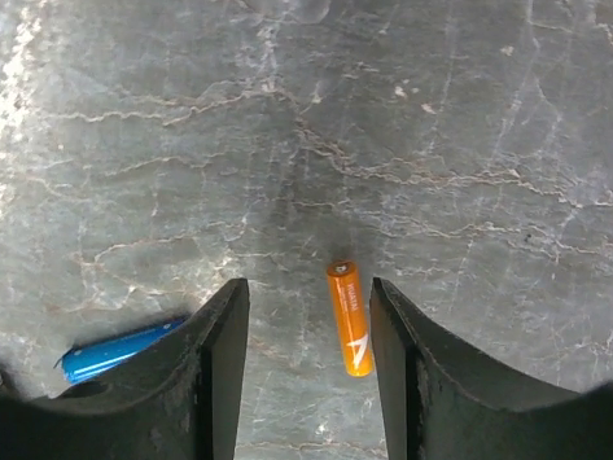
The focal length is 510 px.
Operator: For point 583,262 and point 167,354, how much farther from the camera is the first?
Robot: about 0.094 m
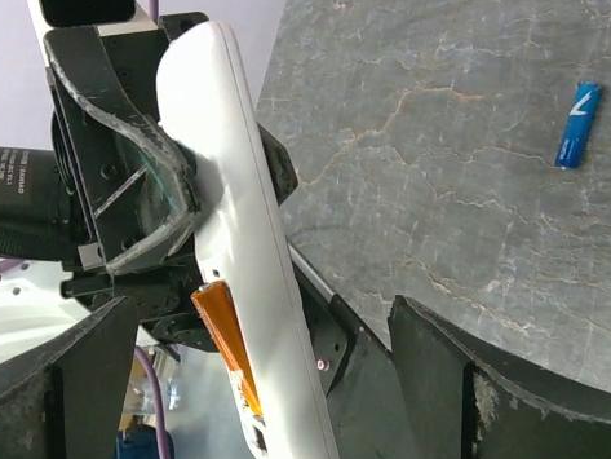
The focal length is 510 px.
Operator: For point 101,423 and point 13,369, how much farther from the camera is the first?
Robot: about 0.023 m
